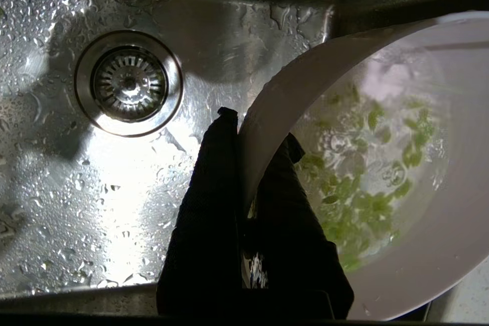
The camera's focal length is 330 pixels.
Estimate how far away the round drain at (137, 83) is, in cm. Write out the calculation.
Actual size ≈ 12.1 cm
Edge pixels: (75, 85), (181, 82)
Size in the image = √((181 − 75)² + (85 − 82)²) = 106 px
Depth = focal length × actual size / size in the image = 330 × 12.1 / 106 = 37.7 cm
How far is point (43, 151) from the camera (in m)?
0.38
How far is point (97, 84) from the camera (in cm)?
37.1
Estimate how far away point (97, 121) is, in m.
0.38
